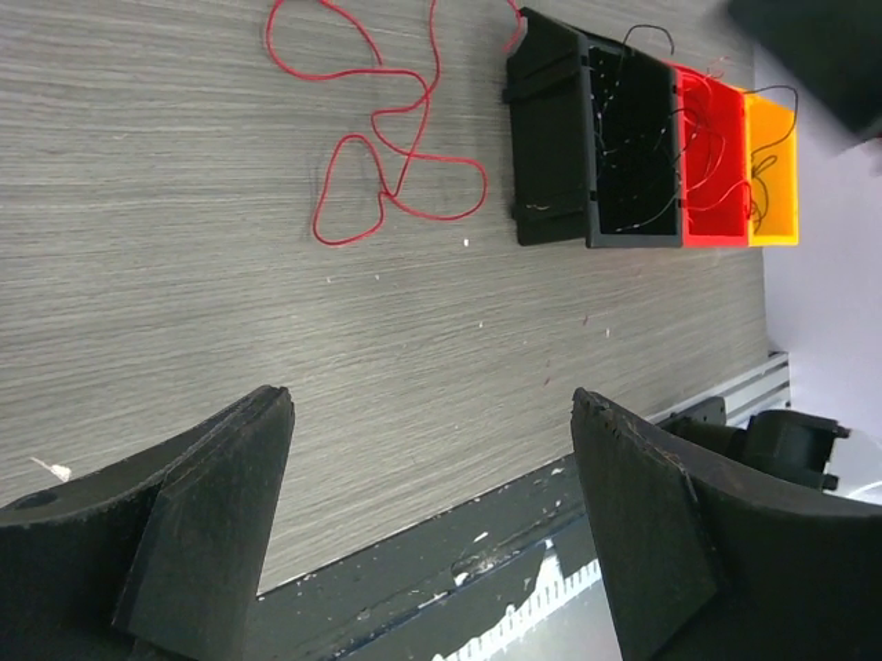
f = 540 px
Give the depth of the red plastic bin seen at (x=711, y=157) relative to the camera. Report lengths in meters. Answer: Approximately 0.513m.
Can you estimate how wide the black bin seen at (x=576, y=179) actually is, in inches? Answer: Somewhere near 5.2in.
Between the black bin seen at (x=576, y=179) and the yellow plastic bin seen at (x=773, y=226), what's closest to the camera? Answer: The black bin is in front.
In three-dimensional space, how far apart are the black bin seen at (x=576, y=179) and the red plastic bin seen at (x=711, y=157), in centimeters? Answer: Just about 23.1cm.
